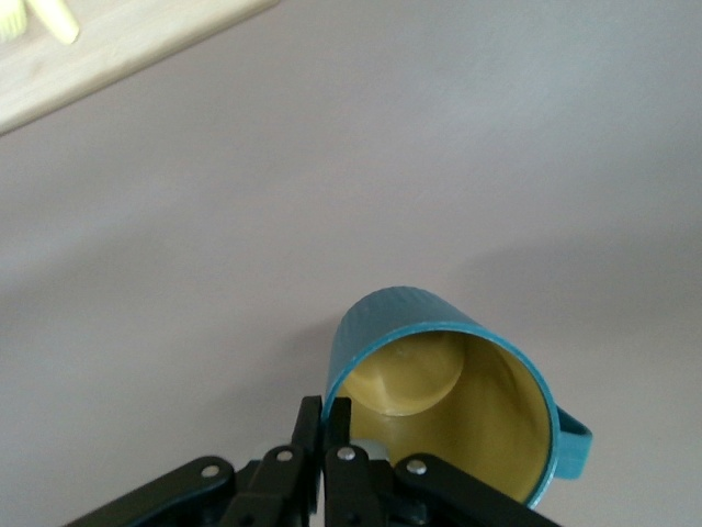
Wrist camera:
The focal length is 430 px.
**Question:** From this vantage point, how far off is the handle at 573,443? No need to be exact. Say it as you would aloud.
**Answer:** sixteen centimetres

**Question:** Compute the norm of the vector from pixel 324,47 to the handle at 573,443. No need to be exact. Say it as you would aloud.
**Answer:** thirty-three centimetres

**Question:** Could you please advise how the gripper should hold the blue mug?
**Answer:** Grip it gently but firmly by the rim or the handle so that it doesn't slip or get damaged.

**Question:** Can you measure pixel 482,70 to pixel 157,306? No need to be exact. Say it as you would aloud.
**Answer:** thirty-four centimetres

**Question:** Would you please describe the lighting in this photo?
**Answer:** Soft and fairly dim, with faint shadows

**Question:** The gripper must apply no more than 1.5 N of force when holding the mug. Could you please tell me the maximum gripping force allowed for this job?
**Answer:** The maximum gripping force allowed is 1.5 N.

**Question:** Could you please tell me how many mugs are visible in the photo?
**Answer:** One mug

